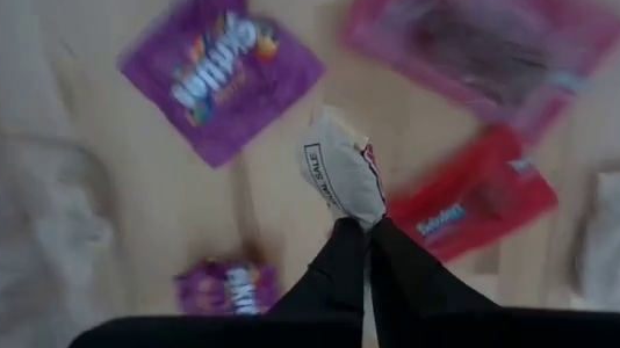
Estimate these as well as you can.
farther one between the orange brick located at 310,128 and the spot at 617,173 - Not visible
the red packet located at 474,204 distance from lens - 195 millimeters
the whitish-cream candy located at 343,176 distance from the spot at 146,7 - 143 millimeters
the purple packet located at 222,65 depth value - 184 millimeters
